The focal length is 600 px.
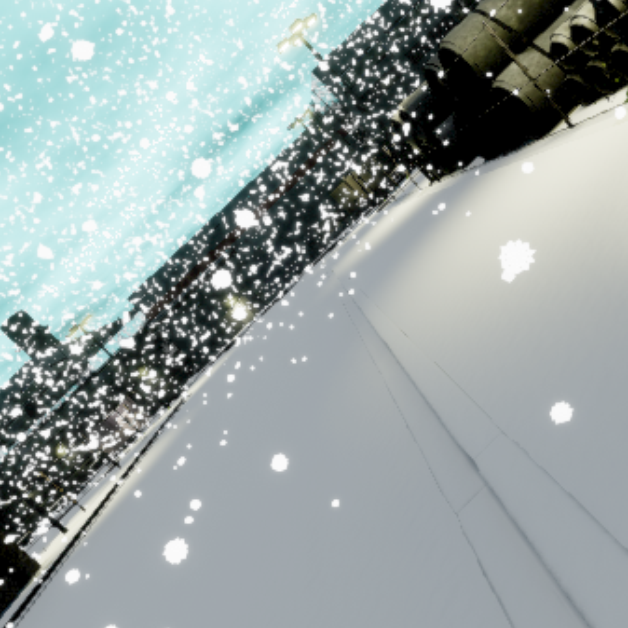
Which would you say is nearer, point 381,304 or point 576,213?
point 576,213

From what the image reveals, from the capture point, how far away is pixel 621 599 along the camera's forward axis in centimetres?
260

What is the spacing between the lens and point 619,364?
404 centimetres

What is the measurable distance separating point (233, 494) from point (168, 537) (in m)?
2.58

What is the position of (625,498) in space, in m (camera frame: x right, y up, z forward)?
(1.70, -1.00, 3.09)

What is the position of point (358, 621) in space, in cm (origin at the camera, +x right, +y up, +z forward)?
(39, -243, 489)

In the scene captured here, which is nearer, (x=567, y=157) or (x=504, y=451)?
(x=504, y=451)

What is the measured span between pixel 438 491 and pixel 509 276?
2.53 m

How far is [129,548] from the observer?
52.5 ft

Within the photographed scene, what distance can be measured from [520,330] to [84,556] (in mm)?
20028

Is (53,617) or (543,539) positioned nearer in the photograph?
(543,539)

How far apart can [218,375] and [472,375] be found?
3644cm

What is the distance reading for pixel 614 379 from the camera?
397cm

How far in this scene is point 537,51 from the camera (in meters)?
14.2

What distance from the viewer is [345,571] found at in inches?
225

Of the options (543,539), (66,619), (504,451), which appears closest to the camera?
(543,539)

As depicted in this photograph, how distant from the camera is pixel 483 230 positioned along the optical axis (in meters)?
11.0

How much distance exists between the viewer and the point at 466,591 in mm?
4055

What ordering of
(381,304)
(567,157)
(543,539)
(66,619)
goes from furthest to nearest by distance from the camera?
(66,619) → (381,304) → (567,157) → (543,539)

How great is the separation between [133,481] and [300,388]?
17464 mm

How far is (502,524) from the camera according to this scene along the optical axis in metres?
4.14

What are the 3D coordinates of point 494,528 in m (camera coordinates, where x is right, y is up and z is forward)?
(1.30, -1.51, 4.18)

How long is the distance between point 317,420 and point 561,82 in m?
10.3
